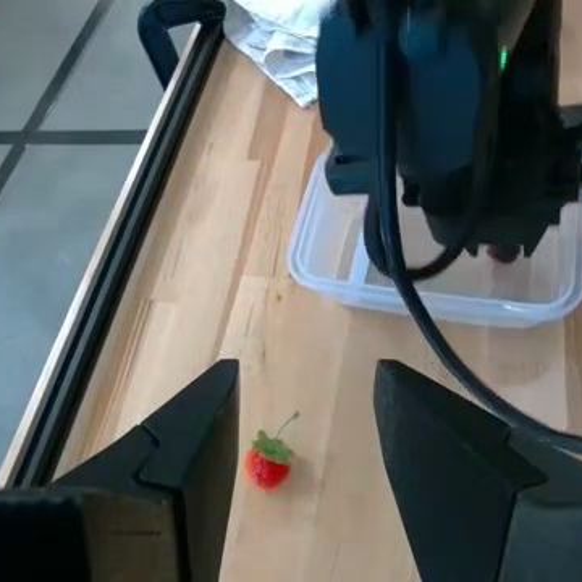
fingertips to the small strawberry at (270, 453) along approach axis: 17 centimeters
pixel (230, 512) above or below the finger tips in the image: below
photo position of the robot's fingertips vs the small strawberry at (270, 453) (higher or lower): higher
